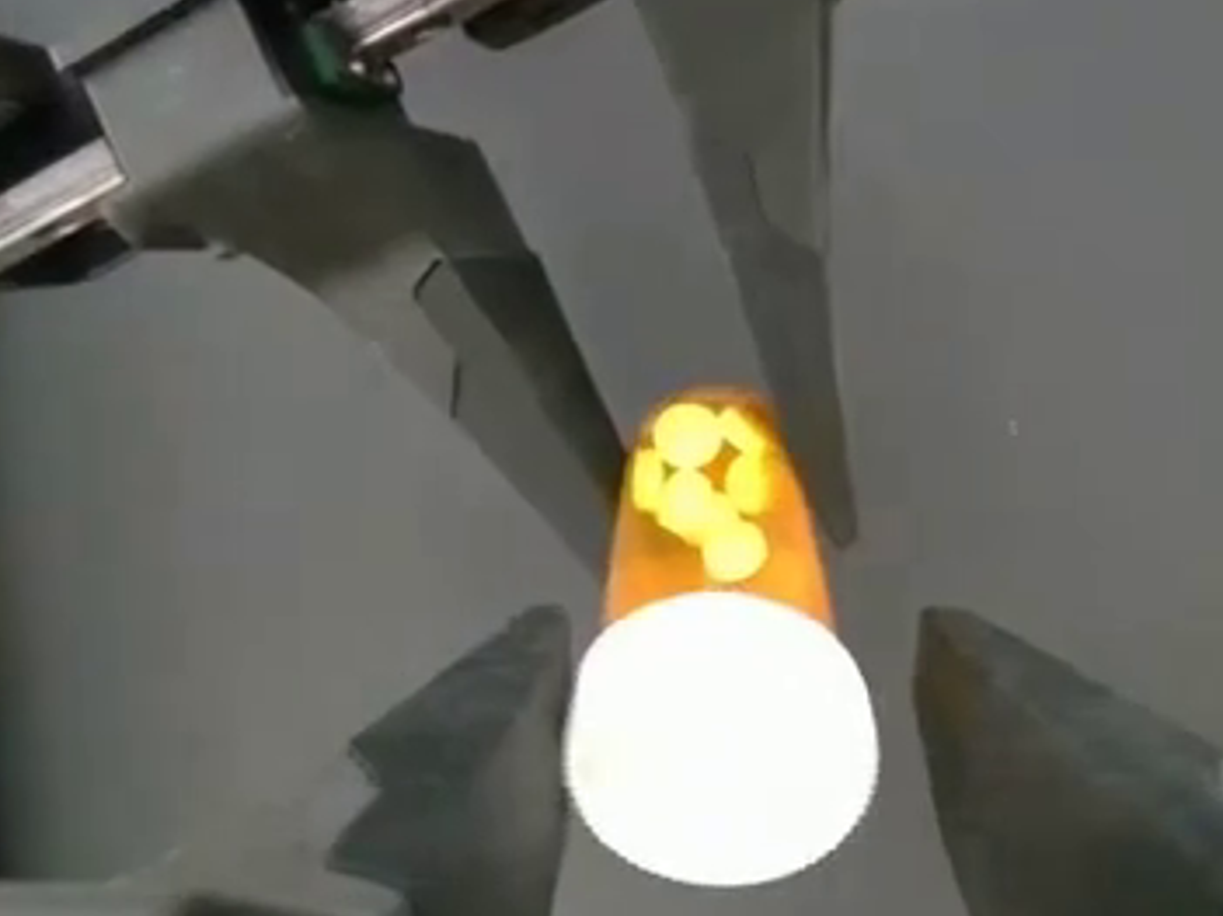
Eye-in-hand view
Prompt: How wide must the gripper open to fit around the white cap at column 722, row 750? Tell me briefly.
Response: Around 25 millimetres across.

